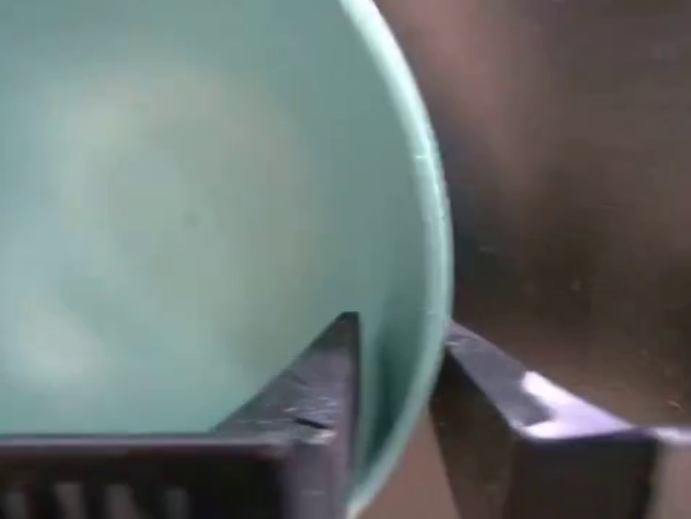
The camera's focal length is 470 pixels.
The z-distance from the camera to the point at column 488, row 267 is 12.5 cm.
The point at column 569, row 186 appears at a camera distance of 11.7 cm.
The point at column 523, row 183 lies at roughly 12.1 cm from the camera.
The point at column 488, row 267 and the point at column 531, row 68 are 5.3 cm apart.
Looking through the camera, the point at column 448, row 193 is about 12.9 cm away.
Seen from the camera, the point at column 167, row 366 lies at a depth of 13.7 cm.
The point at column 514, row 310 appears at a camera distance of 12.3 cm.
